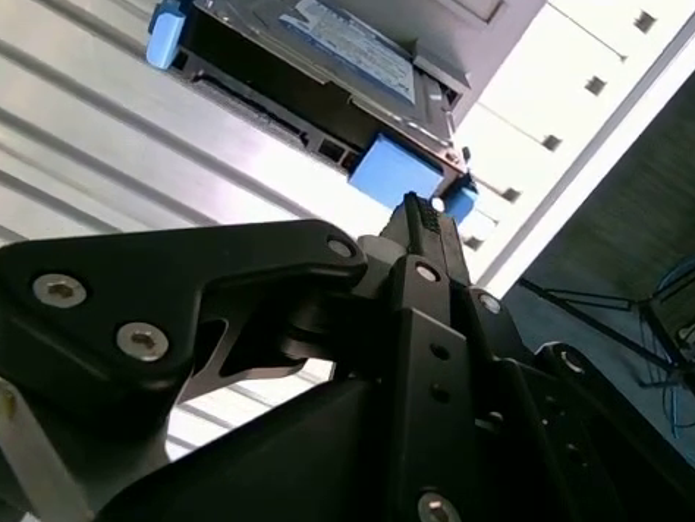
| the point at 184,379 depth value | 7.5 cm |
| the disk at 339,47 depth value | 22.6 cm |
| the point at 540,296 depth value | 134.9 cm |
| the point at 8,175 depth value | 37.9 cm |
| the point at 170,40 depth value | 17.2 cm |
| the point at 308,115 depth value | 18.9 cm |
| distance from camera to the point at 563,204 | 36.0 cm |
| the point at 285,52 range from camera | 18.2 cm |
